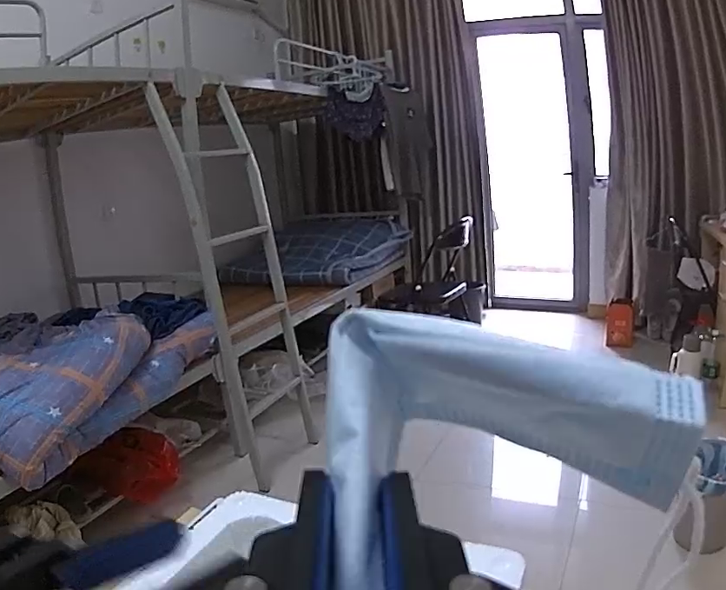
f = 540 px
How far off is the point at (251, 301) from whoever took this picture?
around 2.44 m
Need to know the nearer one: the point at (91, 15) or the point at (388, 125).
the point at (91, 15)
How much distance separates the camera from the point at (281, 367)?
around 2.28 m
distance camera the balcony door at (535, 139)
around 3.35 m
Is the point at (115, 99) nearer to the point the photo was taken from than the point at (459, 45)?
yes
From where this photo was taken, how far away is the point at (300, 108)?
around 2.93 m
